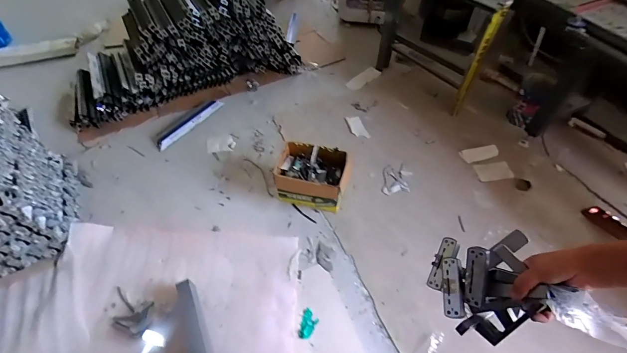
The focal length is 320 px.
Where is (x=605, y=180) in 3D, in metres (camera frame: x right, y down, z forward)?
(1.580, 0.020, 1.715)

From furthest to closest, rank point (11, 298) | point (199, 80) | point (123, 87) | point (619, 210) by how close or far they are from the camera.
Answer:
point (199, 80)
point (123, 87)
point (619, 210)
point (11, 298)

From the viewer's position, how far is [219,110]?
2.206 meters

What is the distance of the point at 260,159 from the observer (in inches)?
76.64

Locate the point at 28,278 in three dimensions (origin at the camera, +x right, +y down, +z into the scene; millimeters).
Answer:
(-1286, 462, 1432)

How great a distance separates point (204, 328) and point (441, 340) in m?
0.931

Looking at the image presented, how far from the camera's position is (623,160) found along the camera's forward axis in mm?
1770

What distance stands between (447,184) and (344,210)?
607mm

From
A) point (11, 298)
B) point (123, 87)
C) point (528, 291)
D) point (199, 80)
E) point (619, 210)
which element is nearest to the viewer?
point (528, 291)

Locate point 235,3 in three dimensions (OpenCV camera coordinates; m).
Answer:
(-0.450, -1.005, 1.841)

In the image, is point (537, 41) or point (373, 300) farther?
point (537, 41)

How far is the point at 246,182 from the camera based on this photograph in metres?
1.840

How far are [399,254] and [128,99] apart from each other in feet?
6.320

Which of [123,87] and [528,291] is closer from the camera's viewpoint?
[528,291]

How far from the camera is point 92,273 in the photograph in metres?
1.481

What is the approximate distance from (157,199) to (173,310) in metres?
0.650

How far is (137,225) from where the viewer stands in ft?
5.261

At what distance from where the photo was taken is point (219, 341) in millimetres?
1202

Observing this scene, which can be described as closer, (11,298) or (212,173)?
(11,298)

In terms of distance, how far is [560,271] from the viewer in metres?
0.475

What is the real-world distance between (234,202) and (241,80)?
1.072 m

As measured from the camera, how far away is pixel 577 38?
4.551 ft

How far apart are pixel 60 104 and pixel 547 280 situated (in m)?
2.646
